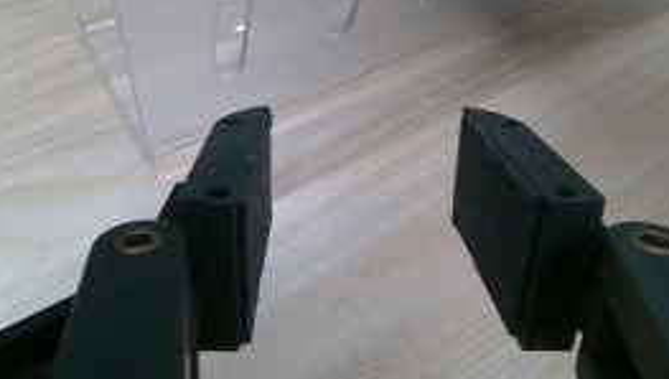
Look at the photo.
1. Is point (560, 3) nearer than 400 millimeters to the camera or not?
Yes
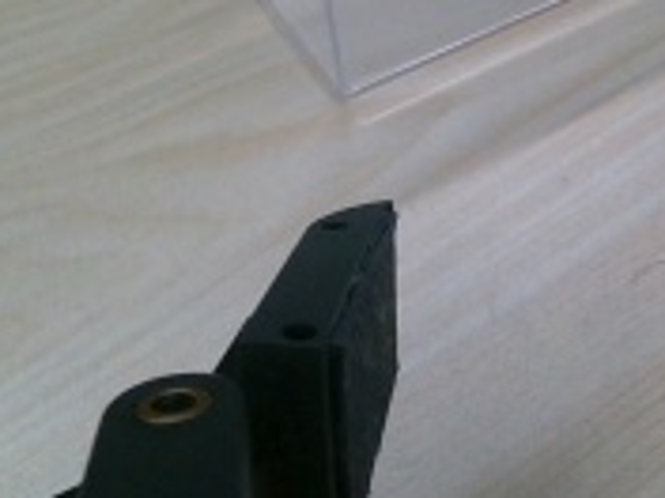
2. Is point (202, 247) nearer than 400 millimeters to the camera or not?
Yes
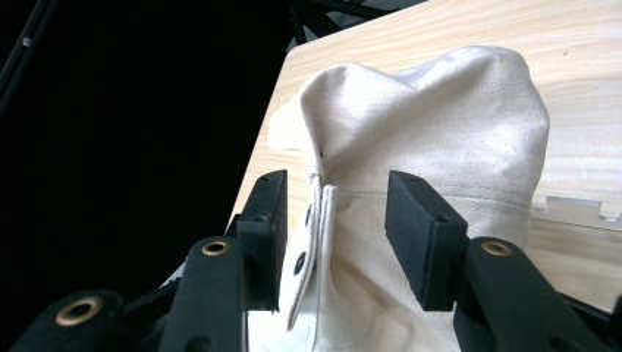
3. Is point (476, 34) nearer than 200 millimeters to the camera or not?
No
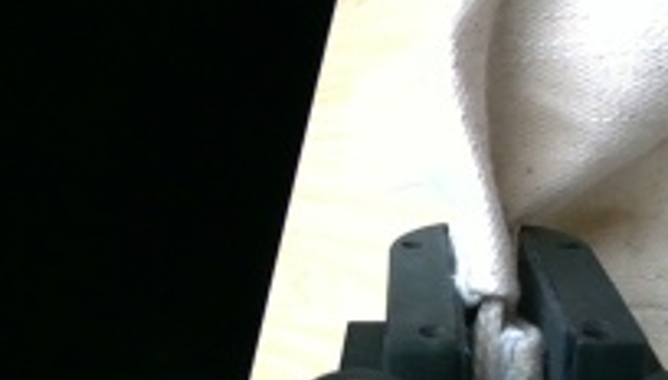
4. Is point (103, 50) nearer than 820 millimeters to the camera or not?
No
